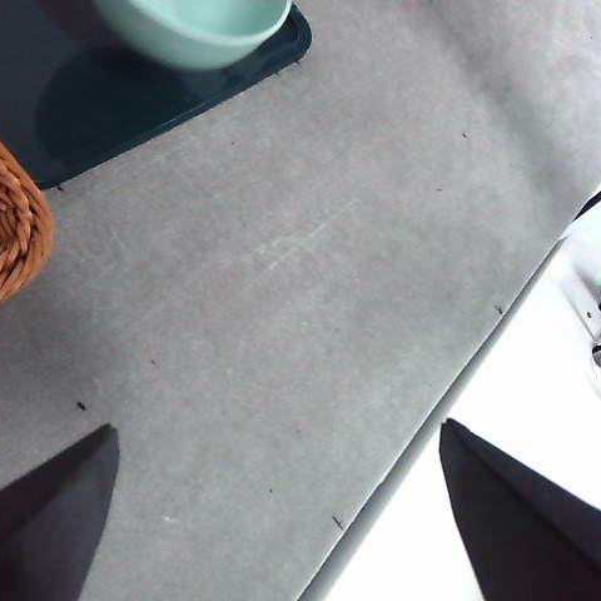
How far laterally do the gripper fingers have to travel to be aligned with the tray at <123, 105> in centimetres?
Should be 10 cm left.
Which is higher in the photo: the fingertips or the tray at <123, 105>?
The tray at <123, 105> is higher in the photo.
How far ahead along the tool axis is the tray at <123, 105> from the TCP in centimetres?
27 cm ahead.
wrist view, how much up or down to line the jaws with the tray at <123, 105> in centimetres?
A correction of 6 cm up.
